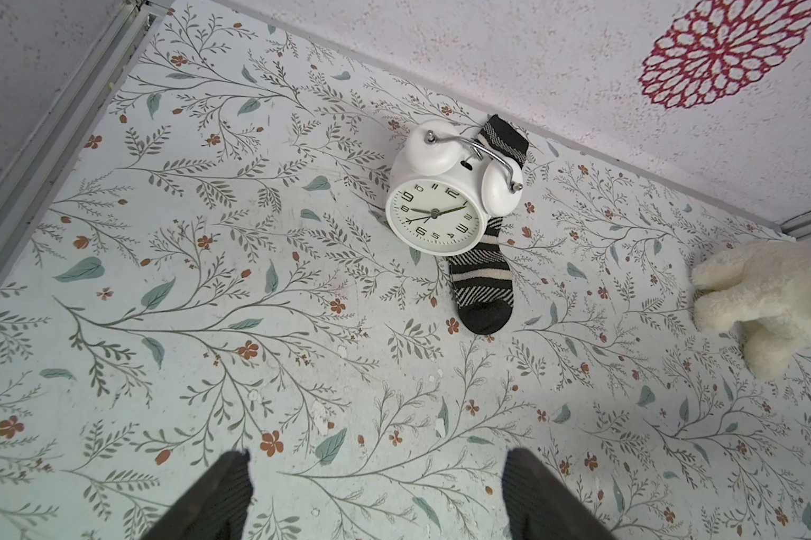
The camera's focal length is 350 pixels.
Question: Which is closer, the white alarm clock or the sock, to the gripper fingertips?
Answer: the white alarm clock

